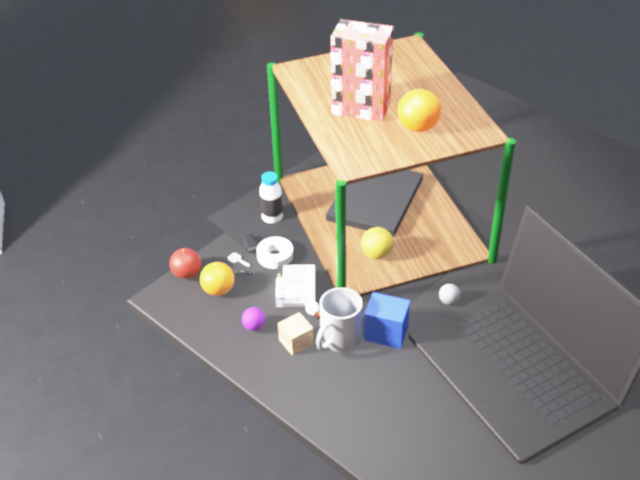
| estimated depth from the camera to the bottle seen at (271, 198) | 6.0ft |
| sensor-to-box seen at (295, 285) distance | 5.6ft |
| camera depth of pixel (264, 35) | 12.3ft |
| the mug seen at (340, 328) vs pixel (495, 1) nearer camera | The mug seen at (340, 328) |
